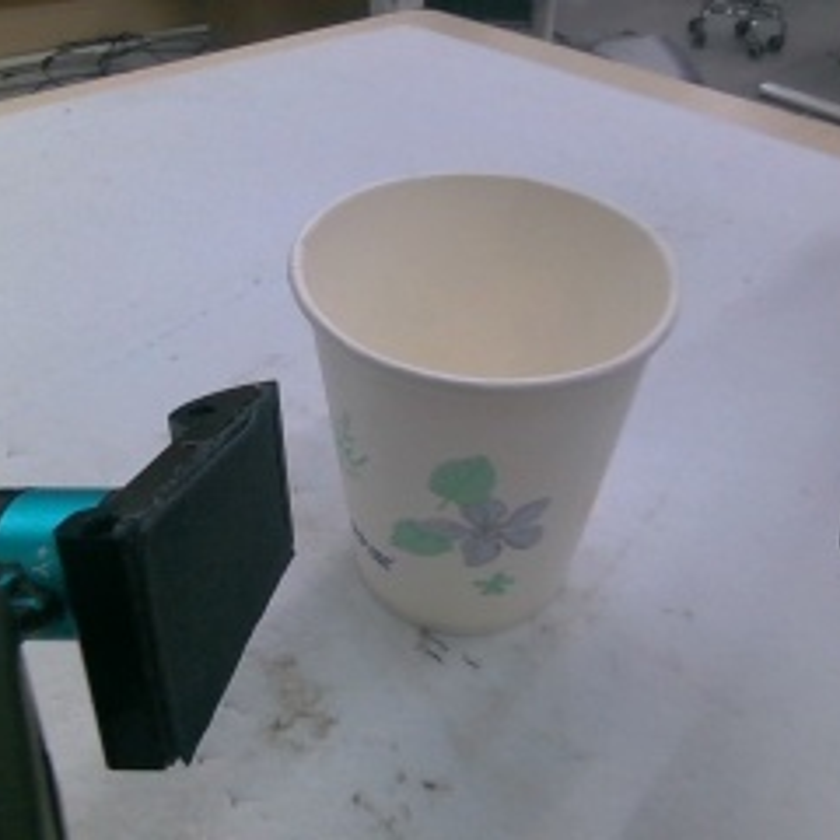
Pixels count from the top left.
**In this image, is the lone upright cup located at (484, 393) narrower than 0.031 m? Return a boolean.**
False

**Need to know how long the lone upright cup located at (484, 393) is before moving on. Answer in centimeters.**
9.2 cm.

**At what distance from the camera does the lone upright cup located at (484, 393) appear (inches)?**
4.5 in.

